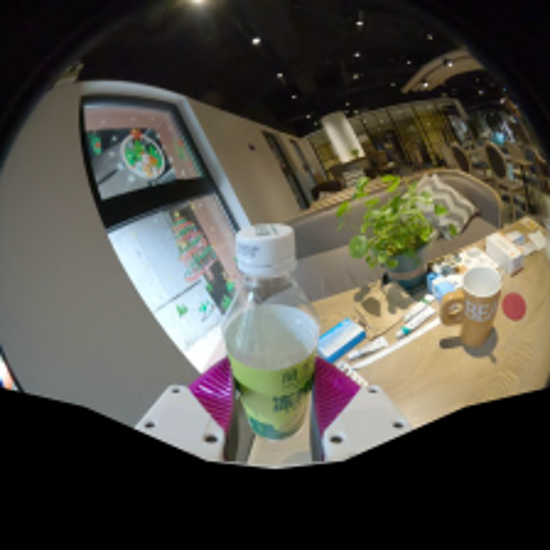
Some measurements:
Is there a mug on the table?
Yes, there is a mug on the table.
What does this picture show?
A gripper holds a clear plastic bottle with a green label near a wooden table with a potted plant, a mug and small boxes, in a room with a grey sofa.
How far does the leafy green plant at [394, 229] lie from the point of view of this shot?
41.2 cm.
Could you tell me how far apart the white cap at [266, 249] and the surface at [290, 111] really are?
530.0 cm.
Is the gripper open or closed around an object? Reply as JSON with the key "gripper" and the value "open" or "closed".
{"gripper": "closed"}
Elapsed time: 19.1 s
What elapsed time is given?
19.1 s
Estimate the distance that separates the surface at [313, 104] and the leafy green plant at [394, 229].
519.2 cm.
